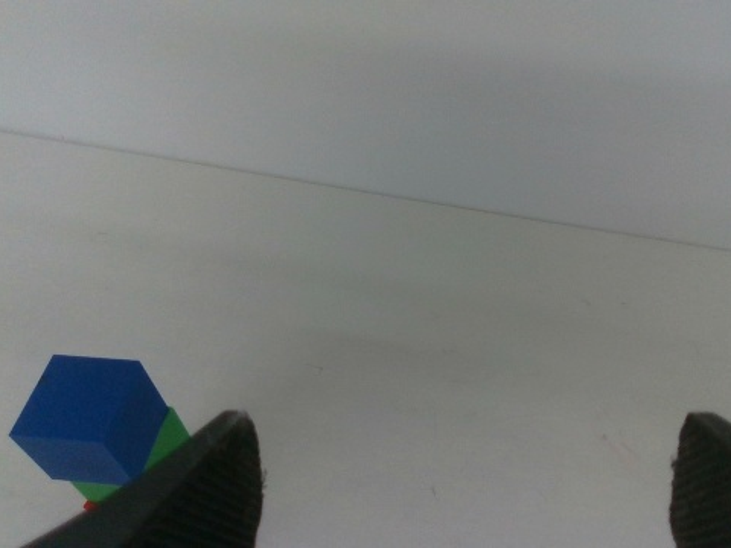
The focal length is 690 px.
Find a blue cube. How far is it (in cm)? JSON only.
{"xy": [87, 419], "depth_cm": 37.2}
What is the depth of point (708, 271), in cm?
60.5
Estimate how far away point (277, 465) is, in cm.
50.2
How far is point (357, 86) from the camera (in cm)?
61.3
